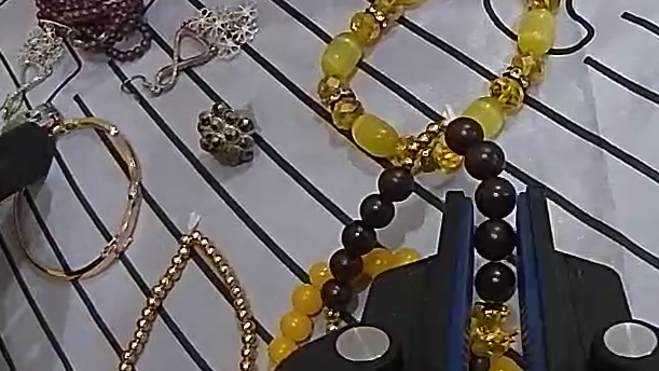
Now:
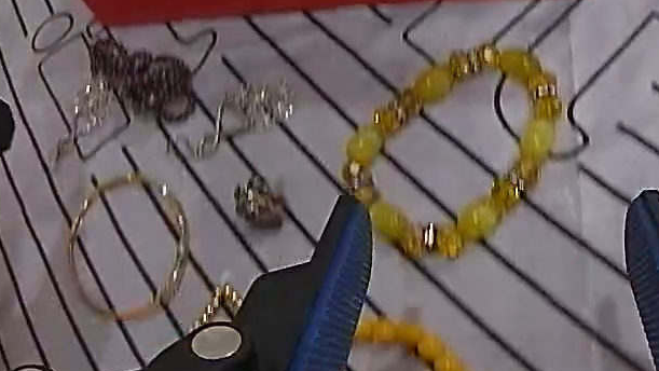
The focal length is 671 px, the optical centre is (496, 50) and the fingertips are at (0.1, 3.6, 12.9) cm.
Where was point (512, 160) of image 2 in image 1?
[509, 59]
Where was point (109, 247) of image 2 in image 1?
[60, 201]
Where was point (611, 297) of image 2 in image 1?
[641, 199]
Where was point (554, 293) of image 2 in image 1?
[573, 201]
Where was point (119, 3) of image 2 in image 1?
out of view
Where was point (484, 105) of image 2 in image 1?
[472, 3]
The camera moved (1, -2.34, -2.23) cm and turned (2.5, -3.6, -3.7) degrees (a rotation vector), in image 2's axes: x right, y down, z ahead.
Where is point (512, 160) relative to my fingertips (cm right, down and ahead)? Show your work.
Same point in image 1: (509, 59)
Lens distortion: small
With the camera's turn undone = (509, 59) rotated by (-2.5, 3.6, 3.7) degrees = (550, 91)
Shift in y = 91 - 160 = -69 px
Pixels from centre = 91 - 50 = 41 px
Depth = (focal length * move down - pixels from centre * move ahead) / shift = (671 * (-2.34) - 41 * (-2.23)) / (-69) = (-1570.14 - (-91.43)) / (-69) = -1478.71 / (-69) = 21.4 cm
Right of the camera = (x - centre x) * depth / focal length = (512 - 496) * 21.4 / 671 = 0.5 cm
Down from the camera = (y - centre y) * depth / focal length = (160 - 50) * 21.4 / 671 = 3.5 cm
From the fingertips = (right, down, depth) - fingertips = (0.5, 3.5, 21.4) - (0.1, 3.6, 12.9) = (0.4, -0.1, 8.5) cm
Is that point where the fingertips would close? no
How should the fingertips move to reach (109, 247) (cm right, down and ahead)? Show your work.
Same point in image 1: (60, 201)
Lens distortion: too large to triangulate
Depth ~ 20.9 cm
Right of the camera ~ -14.2 cm
Down from the camera ~ 7.3 cm
From the fingertips = (right, down, depth) - fingertips = (-14.2, 7.3, 20.9) - (0.1, 3.6, 12.9) = (-14.3, 3.7, 8.0) cm
Is that point where the fingertips would close? no
